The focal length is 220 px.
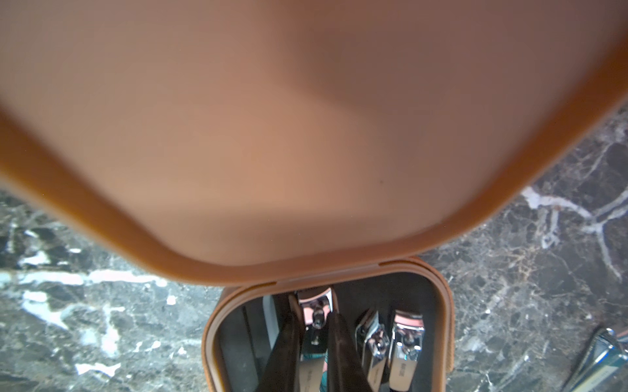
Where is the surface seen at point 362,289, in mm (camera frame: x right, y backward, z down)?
(22, -96, 36)

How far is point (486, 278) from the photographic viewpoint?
122 mm

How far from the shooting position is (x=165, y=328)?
0.11 m

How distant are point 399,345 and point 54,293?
15.3cm

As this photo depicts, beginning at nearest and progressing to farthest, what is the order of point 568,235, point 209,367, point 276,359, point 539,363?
point 276,359 < point 209,367 < point 568,235 < point 539,363

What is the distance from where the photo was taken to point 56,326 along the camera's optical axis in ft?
0.33

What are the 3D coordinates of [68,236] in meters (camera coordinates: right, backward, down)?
(-0.100, -0.091, 0.013)

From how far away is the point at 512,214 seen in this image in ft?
0.37

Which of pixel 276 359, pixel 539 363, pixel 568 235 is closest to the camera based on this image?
pixel 276 359

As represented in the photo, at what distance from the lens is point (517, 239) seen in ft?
0.39

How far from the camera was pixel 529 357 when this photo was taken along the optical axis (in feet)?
0.46

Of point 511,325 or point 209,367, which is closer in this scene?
point 209,367

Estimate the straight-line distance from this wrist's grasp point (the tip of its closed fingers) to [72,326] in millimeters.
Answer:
110

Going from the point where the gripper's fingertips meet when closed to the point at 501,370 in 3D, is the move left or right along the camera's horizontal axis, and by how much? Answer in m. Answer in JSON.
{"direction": "right", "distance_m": 0.122}

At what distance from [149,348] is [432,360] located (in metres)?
0.14

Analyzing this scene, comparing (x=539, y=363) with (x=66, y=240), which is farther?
(x=539, y=363)

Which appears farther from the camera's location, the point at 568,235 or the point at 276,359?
the point at 568,235

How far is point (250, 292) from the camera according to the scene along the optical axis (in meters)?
0.09

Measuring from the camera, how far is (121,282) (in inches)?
3.85

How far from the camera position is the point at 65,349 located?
102 millimetres

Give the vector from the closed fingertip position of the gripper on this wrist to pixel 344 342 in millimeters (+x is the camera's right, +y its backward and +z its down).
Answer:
(11, 20, -6)

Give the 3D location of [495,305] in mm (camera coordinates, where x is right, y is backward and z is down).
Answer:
(107, -127, 56)

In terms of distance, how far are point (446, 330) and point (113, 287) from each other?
5.93 inches

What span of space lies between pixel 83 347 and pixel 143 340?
26 millimetres

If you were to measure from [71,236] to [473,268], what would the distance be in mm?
190

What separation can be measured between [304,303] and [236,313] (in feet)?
0.09

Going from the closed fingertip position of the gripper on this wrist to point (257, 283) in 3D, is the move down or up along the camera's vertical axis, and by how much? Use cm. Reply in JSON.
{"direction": "up", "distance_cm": 2.0}
